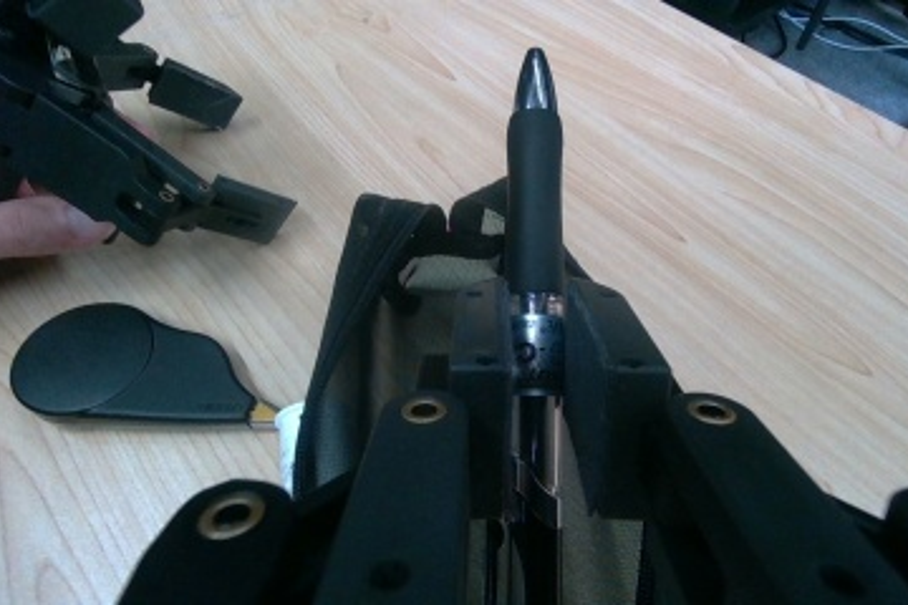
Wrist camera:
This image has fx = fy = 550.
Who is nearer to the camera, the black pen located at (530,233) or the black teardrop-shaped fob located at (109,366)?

the black pen

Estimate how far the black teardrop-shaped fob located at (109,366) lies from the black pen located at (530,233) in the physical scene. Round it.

17 centimetres

